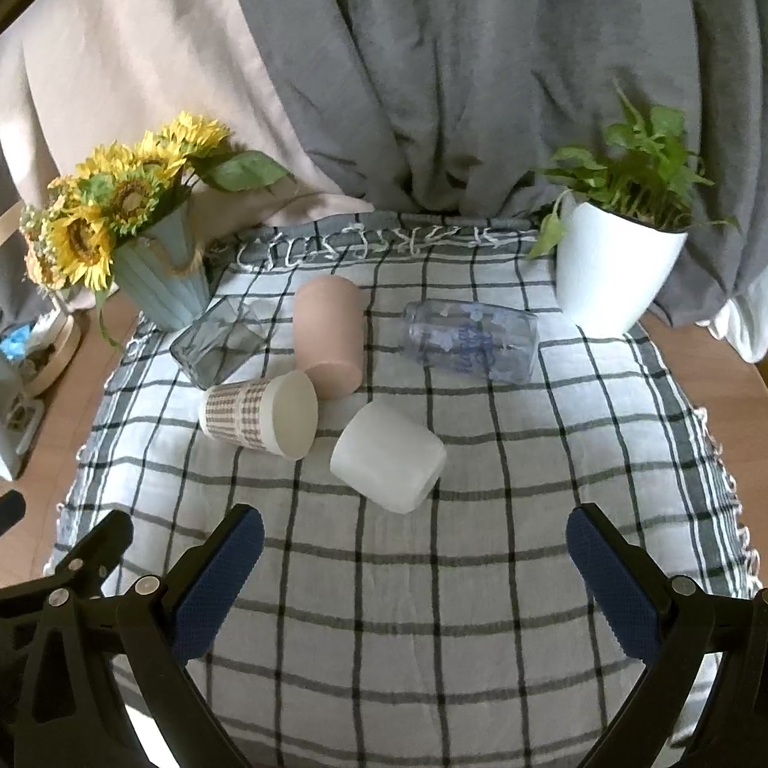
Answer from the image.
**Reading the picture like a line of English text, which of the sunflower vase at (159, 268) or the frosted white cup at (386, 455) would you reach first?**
the sunflower vase

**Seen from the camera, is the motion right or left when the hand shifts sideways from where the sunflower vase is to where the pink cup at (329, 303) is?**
right

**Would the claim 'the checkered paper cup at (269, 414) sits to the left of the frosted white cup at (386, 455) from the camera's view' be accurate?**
yes

